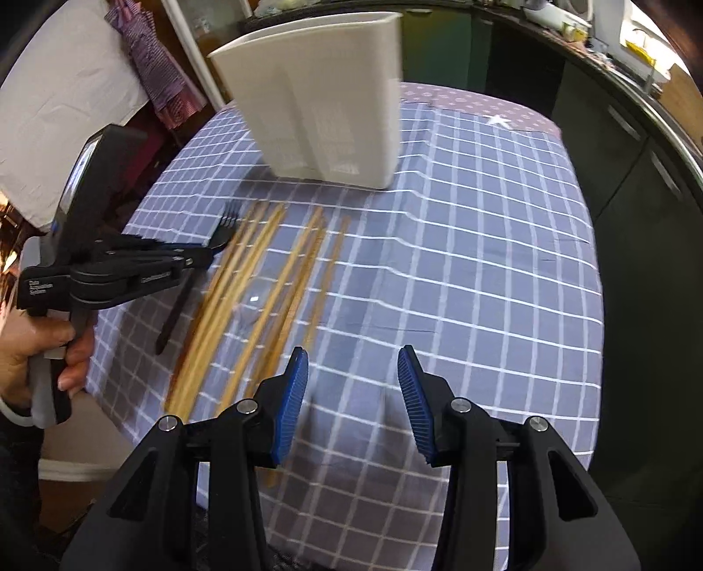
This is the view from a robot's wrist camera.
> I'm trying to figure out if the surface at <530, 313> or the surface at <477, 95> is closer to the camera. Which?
The surface at <530, 313>
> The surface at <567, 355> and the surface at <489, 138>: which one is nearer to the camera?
The surface at <567, 355>
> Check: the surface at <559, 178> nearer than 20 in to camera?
Yes
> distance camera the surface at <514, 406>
5.9 in
